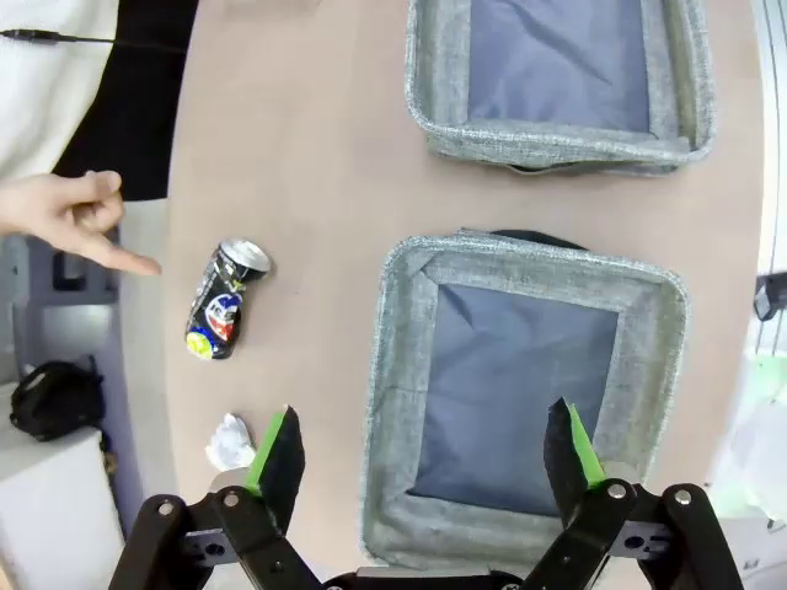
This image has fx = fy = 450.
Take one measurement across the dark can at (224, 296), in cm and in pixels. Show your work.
Actual span ≈ 12.4 cm
Endpoints: (196, 356), (252, 240)
Span in the image = √((252 − 196)² + (356 − 240)²) = 129 px
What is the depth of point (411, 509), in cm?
40.5
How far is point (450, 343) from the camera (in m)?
0.380
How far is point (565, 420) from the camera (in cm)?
12.3
